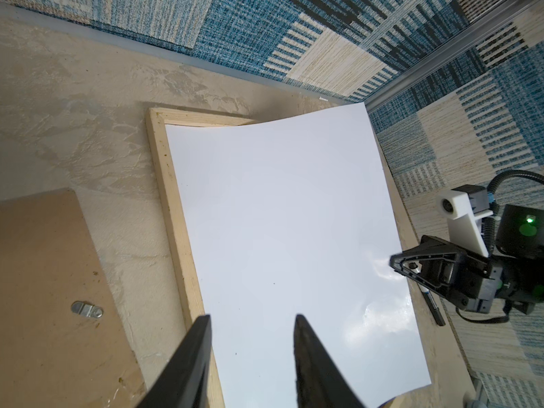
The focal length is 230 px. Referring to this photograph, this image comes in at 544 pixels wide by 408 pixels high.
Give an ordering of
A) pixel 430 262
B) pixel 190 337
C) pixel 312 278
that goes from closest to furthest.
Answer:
pixel 190 337, pixel 312 278, pixel 430 262

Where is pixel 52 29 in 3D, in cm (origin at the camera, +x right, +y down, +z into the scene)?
(-23.6, -17.6, 21.7)

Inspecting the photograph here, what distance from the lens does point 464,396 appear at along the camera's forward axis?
549 millimetres

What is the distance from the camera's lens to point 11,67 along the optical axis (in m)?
0.181

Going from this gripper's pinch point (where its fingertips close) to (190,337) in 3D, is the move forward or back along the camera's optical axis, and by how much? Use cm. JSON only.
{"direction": "back", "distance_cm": 1.8}

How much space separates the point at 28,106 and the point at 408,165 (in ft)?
2.567

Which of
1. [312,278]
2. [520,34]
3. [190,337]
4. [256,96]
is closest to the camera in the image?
[190,337]

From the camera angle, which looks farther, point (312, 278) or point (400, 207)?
point (400, 207)

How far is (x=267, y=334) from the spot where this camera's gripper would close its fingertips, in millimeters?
201

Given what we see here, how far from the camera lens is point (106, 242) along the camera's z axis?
0.637ft

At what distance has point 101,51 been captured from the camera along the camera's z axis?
0.237 meters

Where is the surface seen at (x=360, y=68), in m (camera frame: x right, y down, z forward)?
(0.207, -0.300, 0.550)

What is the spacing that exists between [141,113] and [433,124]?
689mm

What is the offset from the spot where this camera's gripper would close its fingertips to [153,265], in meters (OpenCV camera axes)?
(-0.106, 0.008, 0.119)

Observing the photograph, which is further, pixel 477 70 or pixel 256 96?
pixel 477 70

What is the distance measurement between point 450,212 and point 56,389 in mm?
453

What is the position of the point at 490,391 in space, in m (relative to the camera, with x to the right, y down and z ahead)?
(0.526, 0.424, 0.621)

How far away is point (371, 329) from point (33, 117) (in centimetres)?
46.0

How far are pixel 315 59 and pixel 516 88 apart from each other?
429mm

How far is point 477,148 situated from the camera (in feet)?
1.894

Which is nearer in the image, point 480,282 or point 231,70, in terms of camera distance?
point 480,282

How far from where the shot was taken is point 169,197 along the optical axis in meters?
0.224

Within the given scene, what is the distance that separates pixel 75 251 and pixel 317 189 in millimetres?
287

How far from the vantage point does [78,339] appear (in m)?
0.166

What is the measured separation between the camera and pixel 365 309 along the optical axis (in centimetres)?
34.7

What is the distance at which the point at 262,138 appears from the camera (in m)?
0.329

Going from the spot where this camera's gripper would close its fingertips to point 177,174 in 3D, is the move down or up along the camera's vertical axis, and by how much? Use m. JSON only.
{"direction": "up", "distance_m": 0.079}
